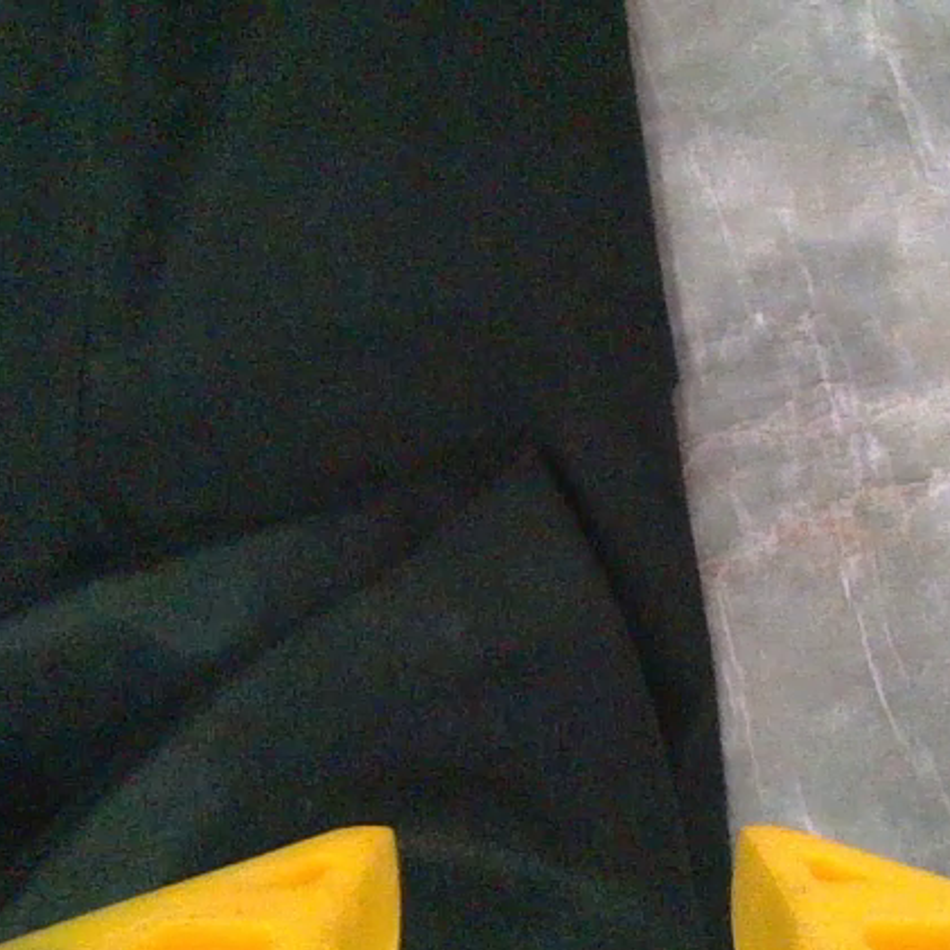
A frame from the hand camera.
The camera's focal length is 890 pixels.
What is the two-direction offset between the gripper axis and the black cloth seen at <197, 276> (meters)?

0.068 meters to the left; 0.045 meters up

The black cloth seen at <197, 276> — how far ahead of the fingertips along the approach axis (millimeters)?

around 97 millimeters

